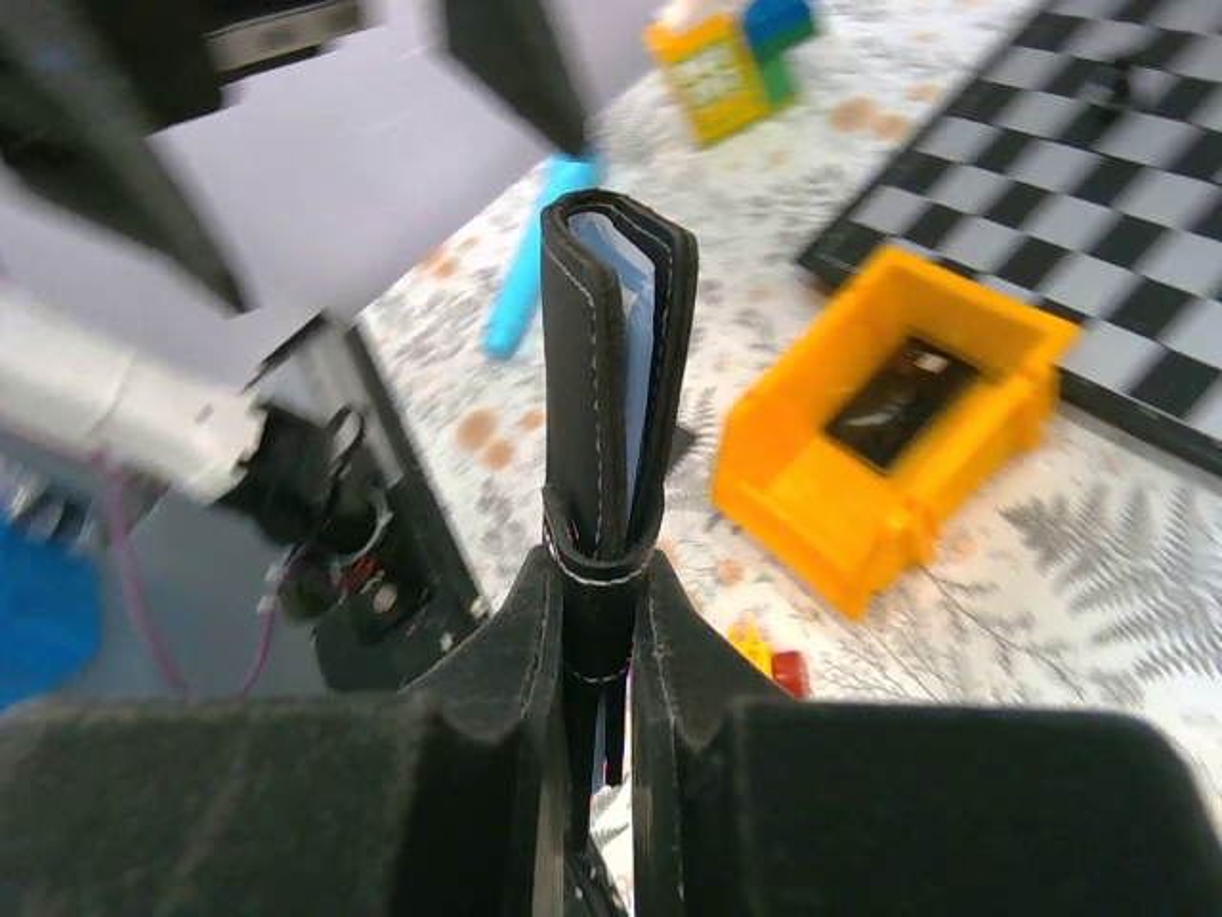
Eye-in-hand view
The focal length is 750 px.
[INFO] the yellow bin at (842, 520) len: 184 mm
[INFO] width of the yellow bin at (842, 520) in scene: 126 mm
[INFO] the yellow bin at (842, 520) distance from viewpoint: 453 mm
